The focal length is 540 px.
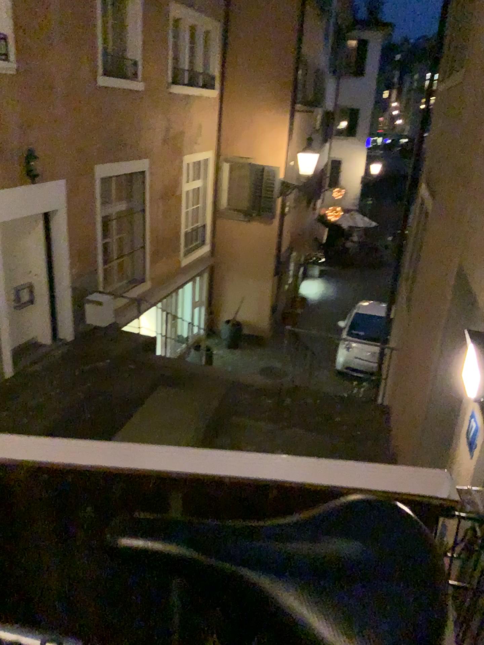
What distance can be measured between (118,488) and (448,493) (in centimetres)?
44

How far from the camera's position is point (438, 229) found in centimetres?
400

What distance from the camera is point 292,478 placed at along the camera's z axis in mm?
702

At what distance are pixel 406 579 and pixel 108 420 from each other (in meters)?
4.40

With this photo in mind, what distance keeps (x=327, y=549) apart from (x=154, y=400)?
4.65m

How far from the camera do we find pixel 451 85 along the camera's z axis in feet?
13.8

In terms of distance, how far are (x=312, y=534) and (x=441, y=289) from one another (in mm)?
3510

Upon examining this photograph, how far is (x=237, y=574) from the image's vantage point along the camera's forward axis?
1.40ft

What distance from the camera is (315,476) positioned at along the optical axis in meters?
0.70

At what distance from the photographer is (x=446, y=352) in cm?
364

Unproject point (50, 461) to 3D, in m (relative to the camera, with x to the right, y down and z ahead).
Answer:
(-0.25, 0.19, 0.71)

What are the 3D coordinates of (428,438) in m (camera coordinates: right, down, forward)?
(1.37, 0.90, 3.92)

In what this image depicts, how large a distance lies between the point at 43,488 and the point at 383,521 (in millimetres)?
539

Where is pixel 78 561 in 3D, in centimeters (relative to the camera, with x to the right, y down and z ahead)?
(-26, 39, 84)

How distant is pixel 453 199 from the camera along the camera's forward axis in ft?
12.1

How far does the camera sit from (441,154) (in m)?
4.20

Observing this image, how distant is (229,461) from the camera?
72 cm
